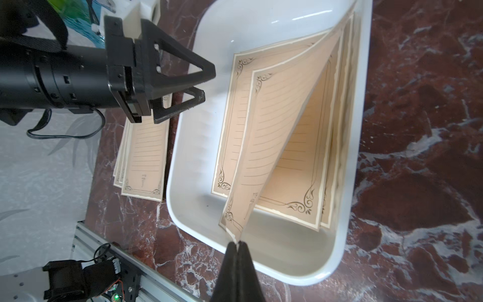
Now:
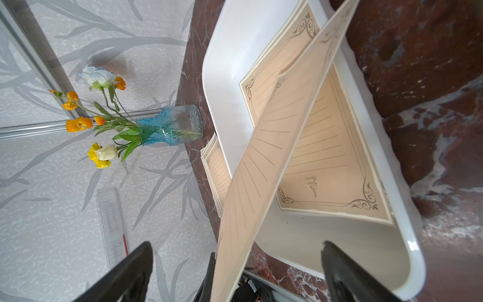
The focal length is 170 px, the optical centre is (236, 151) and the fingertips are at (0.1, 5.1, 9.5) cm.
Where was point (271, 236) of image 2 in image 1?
[184, 211]
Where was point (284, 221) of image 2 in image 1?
[204, 204]
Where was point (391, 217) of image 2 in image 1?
[318, 223]
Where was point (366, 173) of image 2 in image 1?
[315, 181]
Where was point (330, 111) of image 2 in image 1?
[310, 121]
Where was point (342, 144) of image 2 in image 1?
[306, 151]
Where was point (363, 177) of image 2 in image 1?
[310, 184]
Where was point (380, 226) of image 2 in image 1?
[305, 229]
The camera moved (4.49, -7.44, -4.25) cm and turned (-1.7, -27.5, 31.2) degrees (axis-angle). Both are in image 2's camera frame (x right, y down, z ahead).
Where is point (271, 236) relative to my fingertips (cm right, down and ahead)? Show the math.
In image 1: (184, 211)
Lens distortion: small
Without the rotation = (184, 211) rotated by (1.7, 27.5, -31.2) degrees = (301, 203)
Parallax in y = 203 - 236 = -33 px
Pixels from centre = 203 - 151 = 52 px
Depth = (focal length · move down - pixels from centre · move ahead) / parallax = (170 · (-7.44) - 52 · (-4.25)) / (-33) = (-1264.8 - (-221)) / (-33) = -1043.8 / (-33) = 31.6 cm
Right of the camera ≈ 6.5 cm
Down from the camera ≈ 14.7 cm
Offset = (right, down, depth) - fingertips = (6.5, 14.7, 31.6) - (0.1, 5.1, 9.5) = (6.4, 9.6, 22.1) cm
Is that point where the fingertips would close? no
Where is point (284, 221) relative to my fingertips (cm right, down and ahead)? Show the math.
In image 1: (204, 204)
Lens distortion: small
Without the rotation = (204, 204) rotated by (1.7, 27.5, -31.2) degrees = (317, 188)
Parallax in x = 317 - 284 = 33 px
Pixels from centre = 317 - 236 = 81 px
Depth = (focal length · move right - pixels from centre · move ahead) / parallax = (170 · 4.49 - 81 · (-4.25)) / 33 = (763.3 - (-344.25)) / 33 = 1107.55 / 33 = 33.6 cm
Right of the camera ≈ 9.6 cm
Down from the camera ≈ 12.9 cm
Offset = (right, down, depth) - fingertips = (9.6, 12.9, 33.6) - (0.1, 5.1, 9.5) = (9.5, 7.8, 24.1) cm
Is that point where the fingertips would close? no
